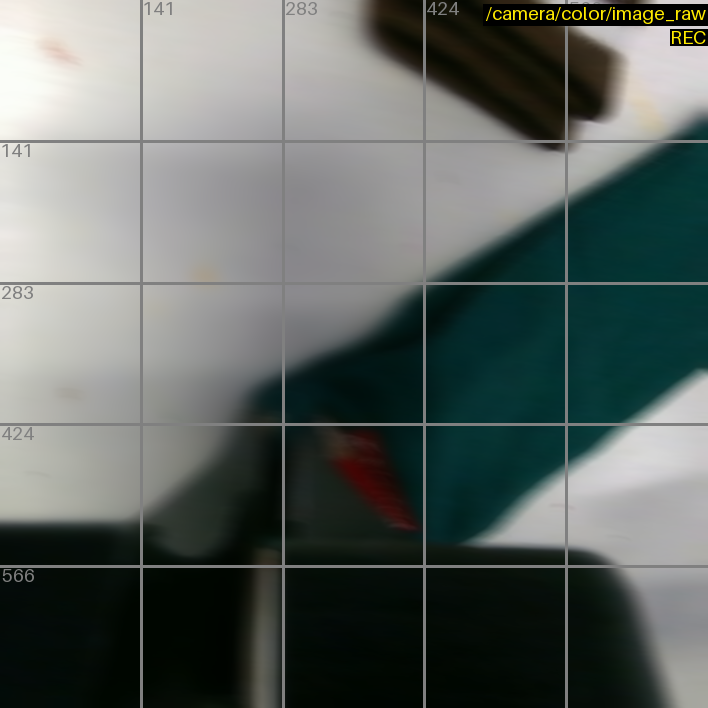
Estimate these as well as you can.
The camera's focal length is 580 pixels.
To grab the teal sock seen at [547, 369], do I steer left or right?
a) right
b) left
a

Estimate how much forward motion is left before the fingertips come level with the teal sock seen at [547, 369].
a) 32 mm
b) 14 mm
a

